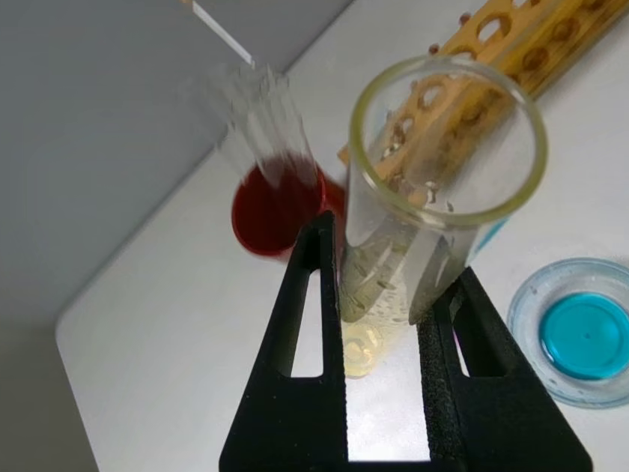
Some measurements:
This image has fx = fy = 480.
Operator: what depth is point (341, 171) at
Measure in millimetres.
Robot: The distance from the camera to point (341, 171) is 443 millimeters.
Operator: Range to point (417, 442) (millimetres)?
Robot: Relative to the camera, point (417, 442) sits at a depth of 350 millimeters.
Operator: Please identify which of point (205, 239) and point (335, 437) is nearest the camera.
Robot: In the depth comparison of point (205, 239) and point (335, 437), the closer one is point (335, 437).
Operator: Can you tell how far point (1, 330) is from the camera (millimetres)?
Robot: The scene depth at point (1, 330) is 571 millimeters.
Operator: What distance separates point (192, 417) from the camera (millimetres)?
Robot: The distance from the camera to point (192, 417) is 457 millimeters.
